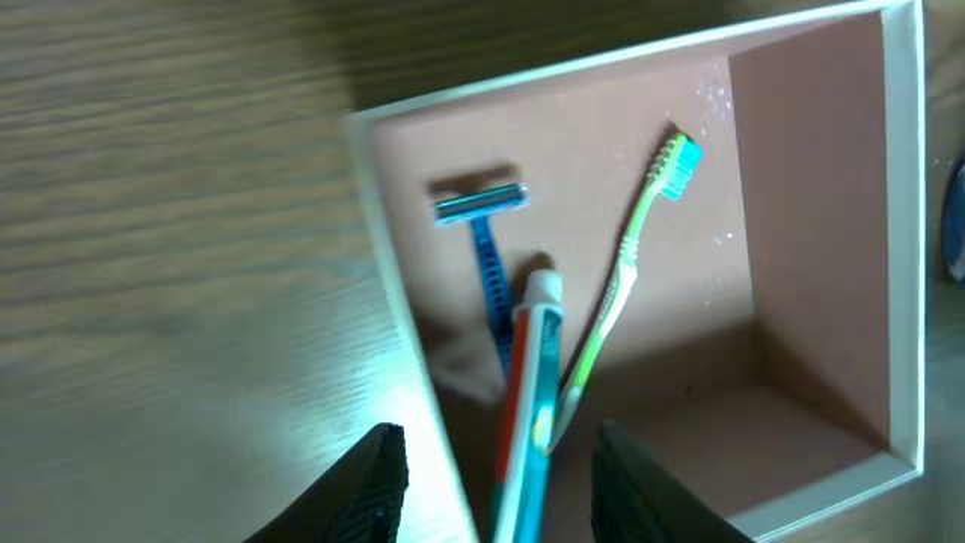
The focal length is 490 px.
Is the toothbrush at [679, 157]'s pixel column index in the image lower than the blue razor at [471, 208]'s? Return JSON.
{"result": "no"}
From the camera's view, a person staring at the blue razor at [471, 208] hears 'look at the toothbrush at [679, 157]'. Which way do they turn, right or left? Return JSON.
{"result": "right"}
